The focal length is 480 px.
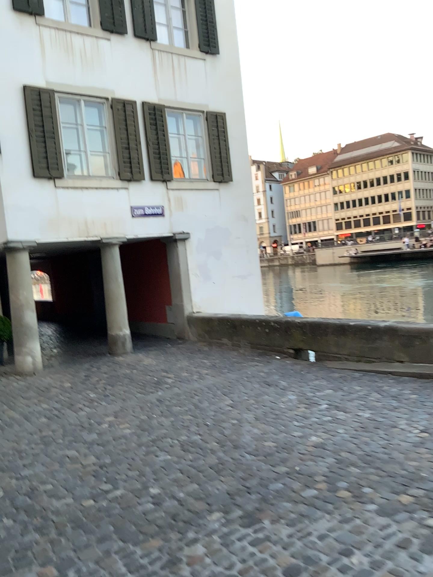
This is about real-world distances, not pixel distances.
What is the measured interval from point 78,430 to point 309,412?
226 centimetres

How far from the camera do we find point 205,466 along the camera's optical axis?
3.60 m

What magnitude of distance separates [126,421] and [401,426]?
2.60 m

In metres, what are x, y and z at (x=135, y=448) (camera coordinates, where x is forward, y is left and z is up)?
(4.10, 0.69, -1.43)

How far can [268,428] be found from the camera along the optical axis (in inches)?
170

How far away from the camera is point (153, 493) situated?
322 cm

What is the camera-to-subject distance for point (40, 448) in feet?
14.1

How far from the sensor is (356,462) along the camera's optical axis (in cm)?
346

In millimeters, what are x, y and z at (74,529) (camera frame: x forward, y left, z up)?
(2846, 838, -1471)

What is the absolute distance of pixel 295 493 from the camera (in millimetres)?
3057

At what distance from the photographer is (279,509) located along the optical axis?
2877 mm

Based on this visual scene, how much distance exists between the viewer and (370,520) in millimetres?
2670

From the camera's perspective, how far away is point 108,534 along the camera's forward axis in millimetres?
2766

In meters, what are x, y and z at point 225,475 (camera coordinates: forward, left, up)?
(3.41, -0.07, -1.38)
